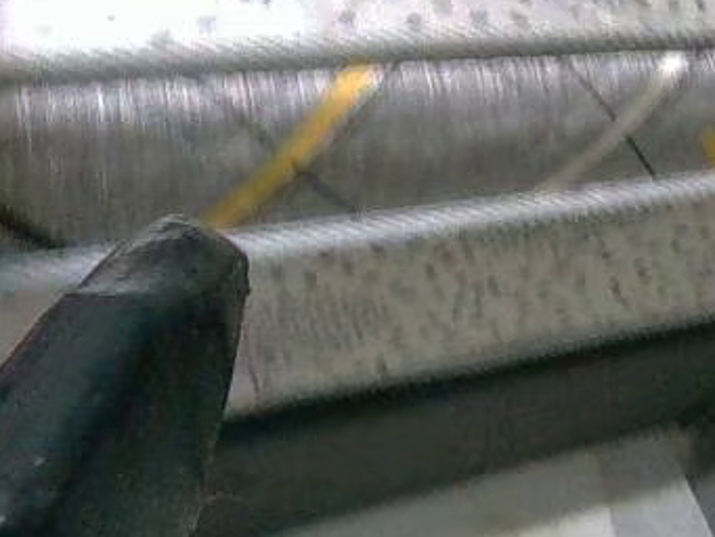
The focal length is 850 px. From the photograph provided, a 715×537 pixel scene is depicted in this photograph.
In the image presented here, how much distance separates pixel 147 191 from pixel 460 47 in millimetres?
134

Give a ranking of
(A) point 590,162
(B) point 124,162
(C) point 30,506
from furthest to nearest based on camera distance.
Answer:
(A) point 590,162, (B) point 124,162, (C) point 30,506

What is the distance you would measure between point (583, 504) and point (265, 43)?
0.526 metres

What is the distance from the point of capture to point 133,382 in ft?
0.228

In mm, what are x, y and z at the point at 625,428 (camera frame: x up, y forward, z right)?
(-135, 705, 227)

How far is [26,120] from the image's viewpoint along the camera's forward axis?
0.289m

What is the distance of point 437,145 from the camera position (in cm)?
34.3

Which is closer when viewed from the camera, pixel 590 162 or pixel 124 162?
pixel 124 162

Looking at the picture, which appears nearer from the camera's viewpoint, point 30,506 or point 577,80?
point 30,506

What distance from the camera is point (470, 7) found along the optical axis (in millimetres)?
357

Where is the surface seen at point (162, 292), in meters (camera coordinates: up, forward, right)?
(-0.002, 0.078, -0.017)

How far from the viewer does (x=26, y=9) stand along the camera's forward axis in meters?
0.309

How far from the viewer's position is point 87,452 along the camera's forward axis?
64 millimetres

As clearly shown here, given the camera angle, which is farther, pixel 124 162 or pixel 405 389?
pixel 405 389

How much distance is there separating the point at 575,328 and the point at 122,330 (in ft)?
1.458

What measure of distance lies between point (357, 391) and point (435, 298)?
9.1 centimetres

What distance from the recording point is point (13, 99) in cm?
28.8

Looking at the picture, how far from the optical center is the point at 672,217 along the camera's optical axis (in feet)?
1.355

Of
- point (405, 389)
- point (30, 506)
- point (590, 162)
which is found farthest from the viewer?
point (405, 389)

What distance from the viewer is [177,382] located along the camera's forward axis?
0.260 feet

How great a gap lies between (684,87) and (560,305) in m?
0.139

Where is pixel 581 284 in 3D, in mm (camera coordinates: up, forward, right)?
(-8, 443, 119)

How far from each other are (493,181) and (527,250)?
5.0 cm
